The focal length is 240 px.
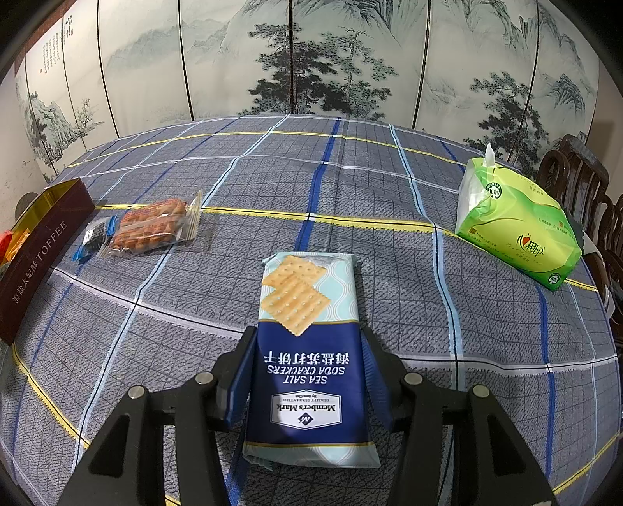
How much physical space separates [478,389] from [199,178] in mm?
297

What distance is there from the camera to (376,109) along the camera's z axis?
0.747 m

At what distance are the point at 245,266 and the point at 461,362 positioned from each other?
5.97 inches

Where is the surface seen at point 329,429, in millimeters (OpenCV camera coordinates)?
(9, 64, 80)

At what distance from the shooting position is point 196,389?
0.068 meters

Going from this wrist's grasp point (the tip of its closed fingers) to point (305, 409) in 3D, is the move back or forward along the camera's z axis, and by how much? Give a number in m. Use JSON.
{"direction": "back", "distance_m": 0.043}

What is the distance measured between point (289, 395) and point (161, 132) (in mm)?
599

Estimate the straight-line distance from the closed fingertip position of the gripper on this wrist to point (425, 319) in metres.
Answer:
0.071

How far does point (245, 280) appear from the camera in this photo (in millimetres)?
151

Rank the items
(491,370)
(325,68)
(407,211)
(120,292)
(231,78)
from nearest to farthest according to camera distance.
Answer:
1. (491,370)
2. (120,292)
3. (407,211)
4. (325,68)
5. (231,78)

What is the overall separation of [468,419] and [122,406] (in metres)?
0.113

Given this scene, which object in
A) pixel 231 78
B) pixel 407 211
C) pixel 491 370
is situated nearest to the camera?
pixel 491 370

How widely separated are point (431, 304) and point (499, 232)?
94 millimetres

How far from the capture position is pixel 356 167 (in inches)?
9.94

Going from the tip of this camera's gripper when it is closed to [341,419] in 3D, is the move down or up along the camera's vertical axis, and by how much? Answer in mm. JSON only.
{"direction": "down", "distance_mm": 25}

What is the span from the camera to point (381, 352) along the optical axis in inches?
3.68

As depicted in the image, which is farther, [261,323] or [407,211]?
[407,211]

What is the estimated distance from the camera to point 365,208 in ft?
0.654

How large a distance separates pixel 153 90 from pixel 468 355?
1339 mm

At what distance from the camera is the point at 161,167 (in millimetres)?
275

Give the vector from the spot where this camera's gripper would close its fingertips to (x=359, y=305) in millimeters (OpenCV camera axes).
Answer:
(30, -15, 9)

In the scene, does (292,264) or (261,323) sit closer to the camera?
(261,323)

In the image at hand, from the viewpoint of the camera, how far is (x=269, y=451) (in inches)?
2.93

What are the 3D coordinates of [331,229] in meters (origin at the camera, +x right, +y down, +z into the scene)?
(0.019, -0.030, 0.182)

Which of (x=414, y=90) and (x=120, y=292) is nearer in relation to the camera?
(x=120, y=292)

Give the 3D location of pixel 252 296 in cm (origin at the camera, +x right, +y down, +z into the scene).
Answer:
(-3.3, 1.6, 14.3)

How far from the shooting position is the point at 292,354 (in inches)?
4.10
